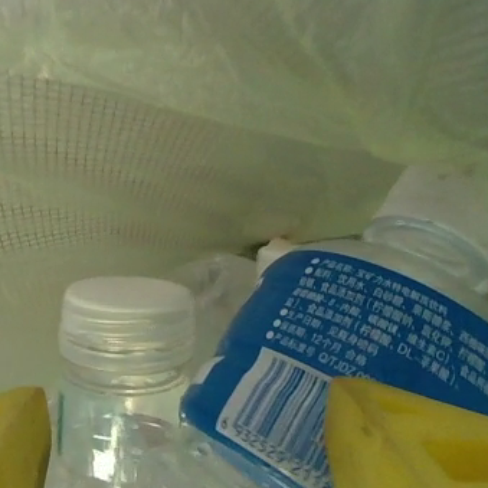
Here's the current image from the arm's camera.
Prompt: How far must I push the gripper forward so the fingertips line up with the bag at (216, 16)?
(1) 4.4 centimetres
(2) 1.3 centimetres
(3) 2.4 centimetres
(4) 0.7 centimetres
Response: (1)

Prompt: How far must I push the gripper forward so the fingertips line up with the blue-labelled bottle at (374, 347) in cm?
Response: 1.9 centimetres

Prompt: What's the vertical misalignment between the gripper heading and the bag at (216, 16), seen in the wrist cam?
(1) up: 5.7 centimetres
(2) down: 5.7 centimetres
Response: (1)

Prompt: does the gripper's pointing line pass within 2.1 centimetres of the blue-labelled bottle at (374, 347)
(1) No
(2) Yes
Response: (1)

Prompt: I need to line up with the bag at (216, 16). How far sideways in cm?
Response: right: 0.6 centimetres

